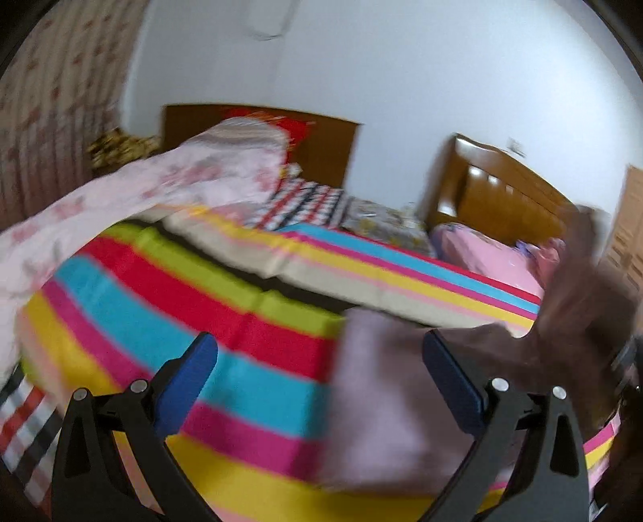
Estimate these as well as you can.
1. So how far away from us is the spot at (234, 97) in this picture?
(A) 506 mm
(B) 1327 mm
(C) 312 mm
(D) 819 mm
(B)
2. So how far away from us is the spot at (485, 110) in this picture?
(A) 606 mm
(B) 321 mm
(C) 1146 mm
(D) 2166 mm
(C)
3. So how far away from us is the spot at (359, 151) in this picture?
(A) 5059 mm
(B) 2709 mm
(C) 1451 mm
(C)
